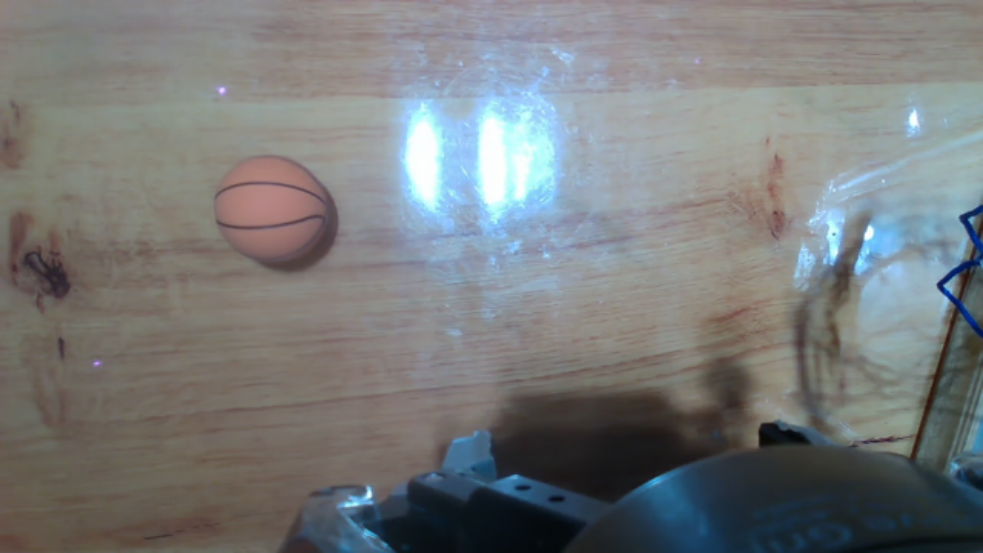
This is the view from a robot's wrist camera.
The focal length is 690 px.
Compute the depth of the basketball in camera coordinates. (in centimeters)
=> 36.8 cm
The basketball: how wide? (in centimeters)
=> 5.8 cm
